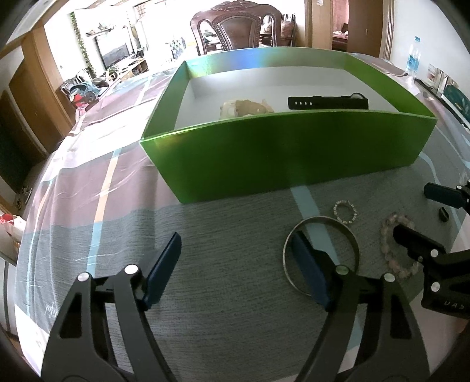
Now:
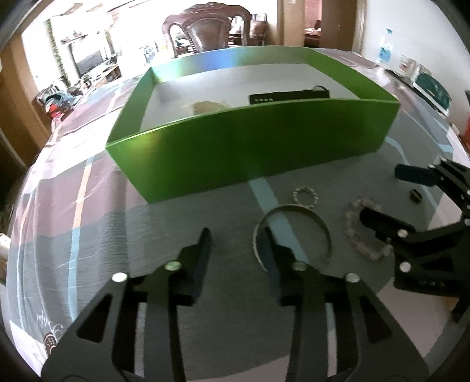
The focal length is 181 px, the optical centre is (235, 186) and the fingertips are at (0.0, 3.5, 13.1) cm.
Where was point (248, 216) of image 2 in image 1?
[288, 226]
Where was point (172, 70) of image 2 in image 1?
[208, 65]
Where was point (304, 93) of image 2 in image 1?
[343, 100]
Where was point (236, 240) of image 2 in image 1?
[276, 251]
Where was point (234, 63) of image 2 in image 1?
[272, 63]
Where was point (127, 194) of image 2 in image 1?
[158, 192]
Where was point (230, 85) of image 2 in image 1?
[268, 85]
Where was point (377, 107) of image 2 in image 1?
[414, 122]
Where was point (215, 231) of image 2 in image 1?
[255, 240]
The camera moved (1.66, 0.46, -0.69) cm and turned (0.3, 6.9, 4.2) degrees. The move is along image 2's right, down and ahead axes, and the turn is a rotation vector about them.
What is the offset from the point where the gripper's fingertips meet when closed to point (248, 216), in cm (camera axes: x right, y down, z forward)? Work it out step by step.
Same point in image 1: (288, 226)
Lens distortion: too large to triangulate
Depth ≈ 14.0 cm
Right of the camera = (x - centre x) × depth / focal length = (248 - 235) × 14.0 / 181 = 1.0 cm
Down from the camera = (y - centre y) × depth / focal length = (216 - 186) × 14.0 / 181 = 2.3 cm
From the fingertips = (right, down, depth) - fingertips = (1.0, 2.3, 14.0) - (0.0, 3.5, 13.1) = (1.0, -1.2, 0.9) cm
Between the fingers? maybe
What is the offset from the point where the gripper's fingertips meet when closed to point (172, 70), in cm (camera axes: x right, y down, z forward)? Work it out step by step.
Same point in image 1: (208, 65)
Lens distortion: too large to triangulate
Depth ≈ 22.5 cm
Right of the camera ≈ -9.6 cm
Down from the camera ≈ -17.9 cm
From the fingertips = (right, down, depth) - fingertips = (-9.6, -17.9, 22.5) - (0.0, 3.5, 13.1) = (-9.6, -21.4, 9.4) cm
Between the fingers? no
